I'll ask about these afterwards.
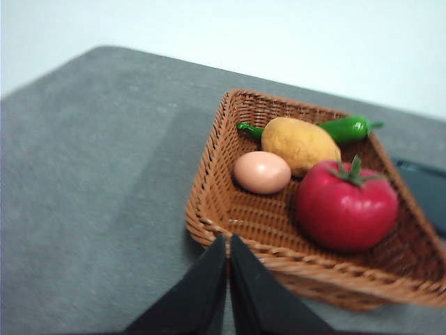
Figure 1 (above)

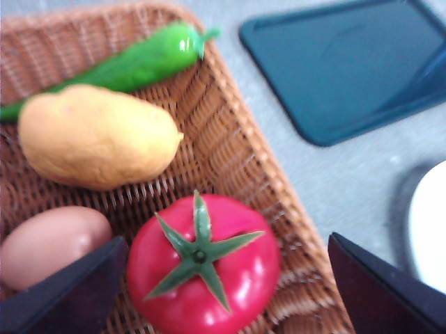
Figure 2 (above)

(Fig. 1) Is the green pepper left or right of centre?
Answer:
right
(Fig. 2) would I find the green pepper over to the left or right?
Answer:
left
